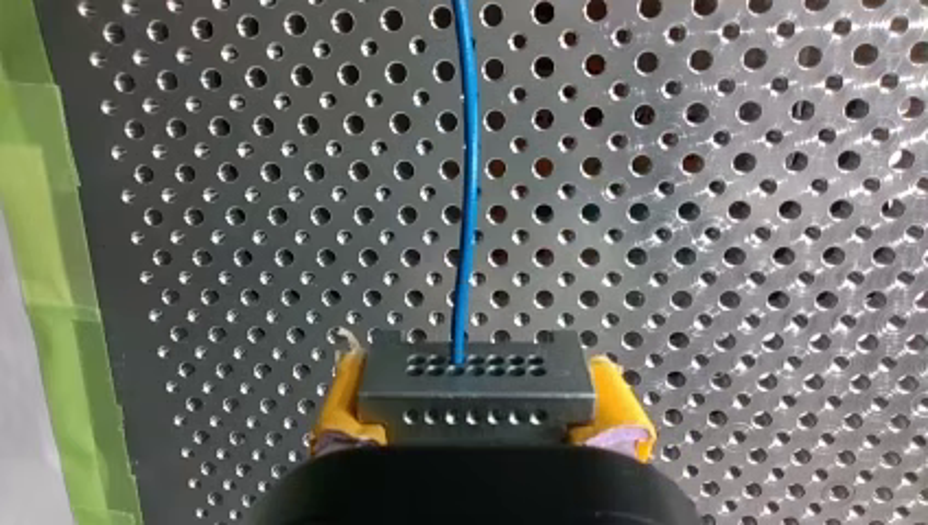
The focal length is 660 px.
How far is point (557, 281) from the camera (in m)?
0.296
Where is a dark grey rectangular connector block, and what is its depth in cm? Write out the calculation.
Location: (511, 399)
Edges: (362, 387), (592, 387)
Size in pixels = 592 - 362 = 230 px
True size ≈ 4.2 cm
Distance from the camera = focal length · true size / size in pixels = 660 · 4.2 / 230 = 12.1 cm
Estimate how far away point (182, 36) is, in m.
0.277
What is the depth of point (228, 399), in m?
0.343
